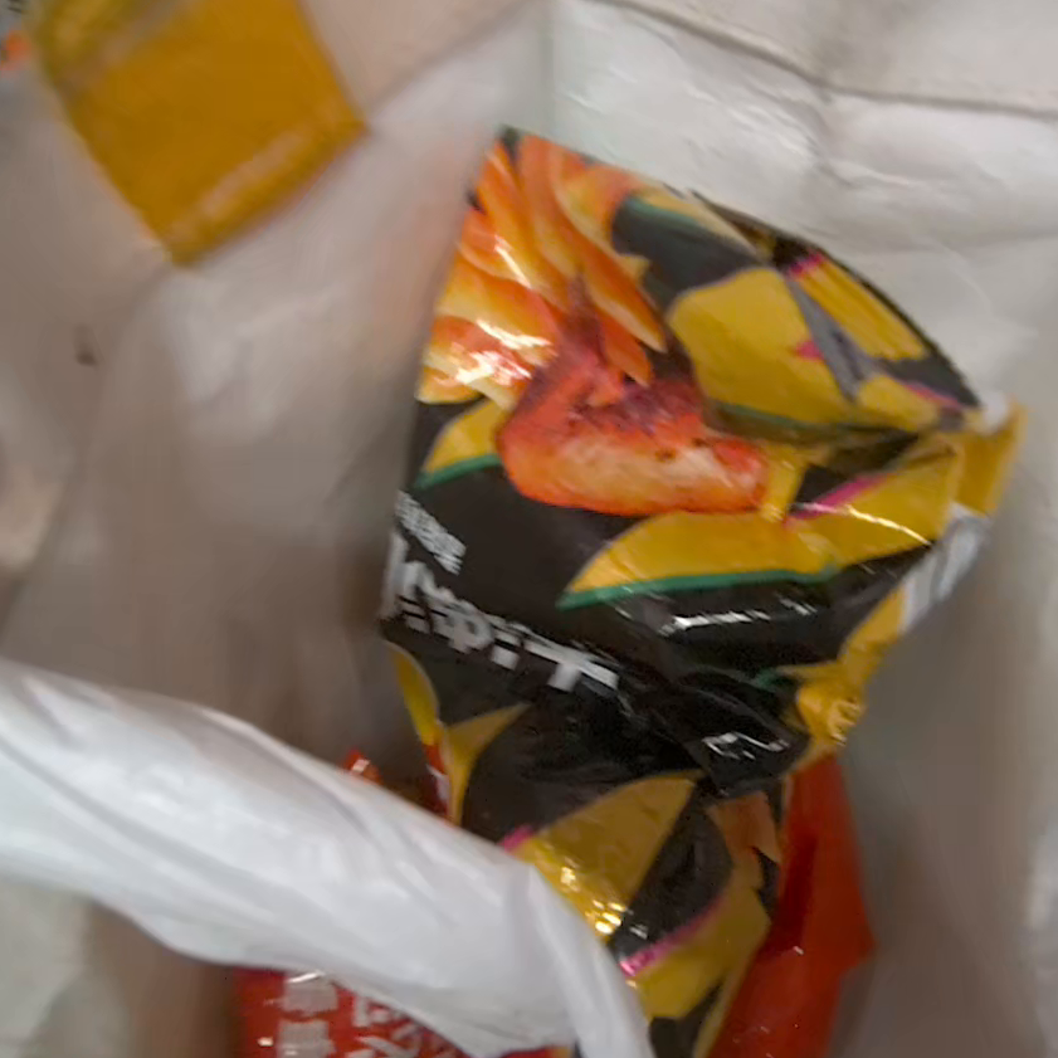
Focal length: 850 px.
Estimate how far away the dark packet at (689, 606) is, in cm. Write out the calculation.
True span ≈ 10.0 cm
Edges: (410, 453), (861, 701)
Span in the image = √((861 - 410)² + (701 - 453)²) = 515 px
Depth = focal length × true span / span in the image = 850 × 10.0 / 515 = 16.5 cm
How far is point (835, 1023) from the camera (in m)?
0.194
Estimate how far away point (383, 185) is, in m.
0.155
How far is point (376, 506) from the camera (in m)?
0.187
